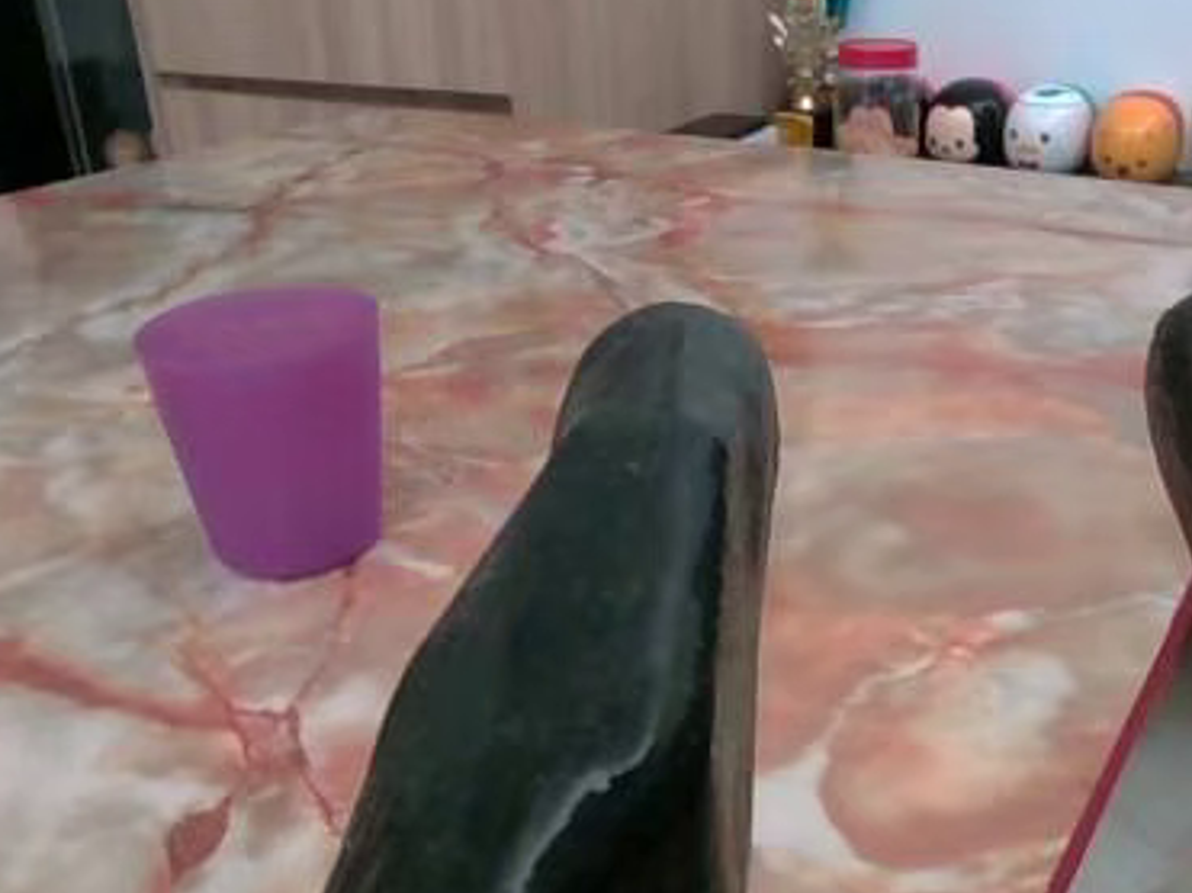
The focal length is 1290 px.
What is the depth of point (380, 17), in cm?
134.6
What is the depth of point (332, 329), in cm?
41.1
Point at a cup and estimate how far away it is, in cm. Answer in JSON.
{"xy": [261, 377], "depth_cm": 38.8}
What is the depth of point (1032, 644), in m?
0.388
